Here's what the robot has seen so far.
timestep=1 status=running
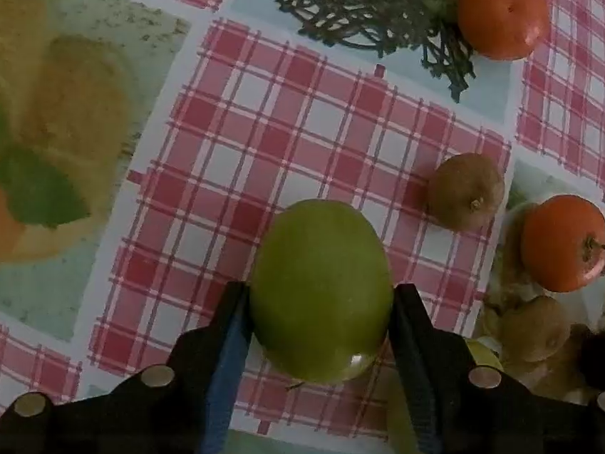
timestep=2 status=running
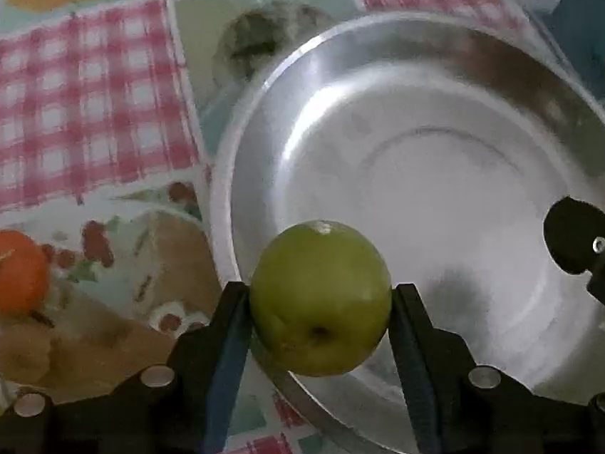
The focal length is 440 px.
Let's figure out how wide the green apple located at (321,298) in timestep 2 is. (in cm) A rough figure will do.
In reality, the green apple located at (321,298) in timestep 2 is 4 centimetres wide.
